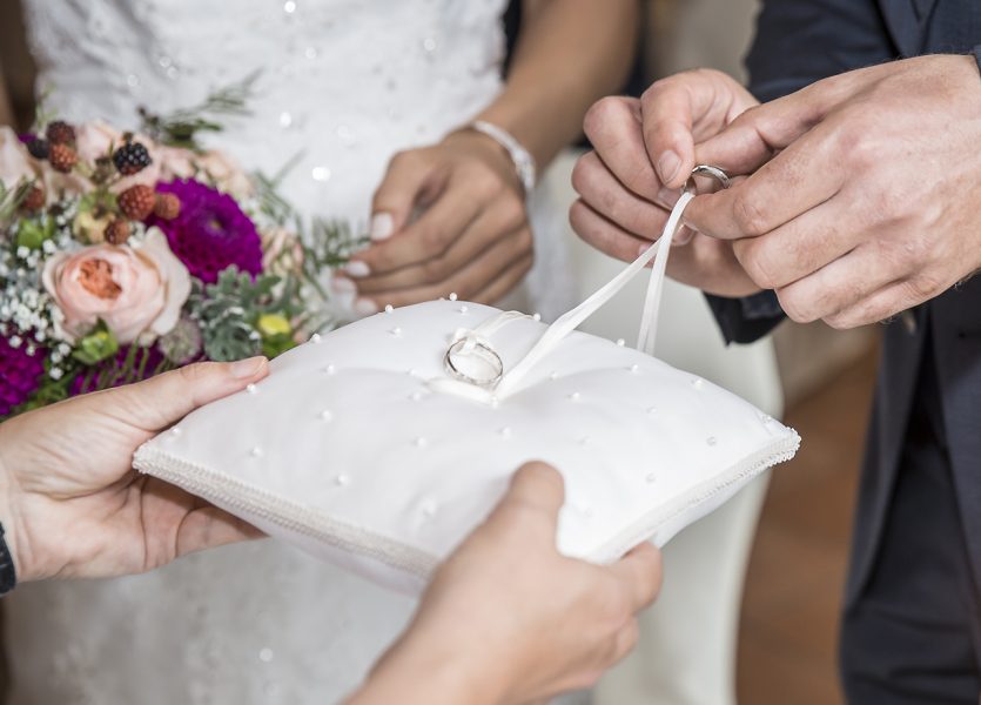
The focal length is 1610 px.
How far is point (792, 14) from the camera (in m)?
0.748
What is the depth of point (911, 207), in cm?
55.5
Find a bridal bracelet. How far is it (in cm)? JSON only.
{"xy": [511, 150], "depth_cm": 82.1}
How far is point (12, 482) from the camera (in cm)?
59.9
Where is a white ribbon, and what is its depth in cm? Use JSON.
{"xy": [599, 301], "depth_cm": 60.2}
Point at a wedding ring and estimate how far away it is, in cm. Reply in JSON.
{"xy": [474, 363], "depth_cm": 58.0}
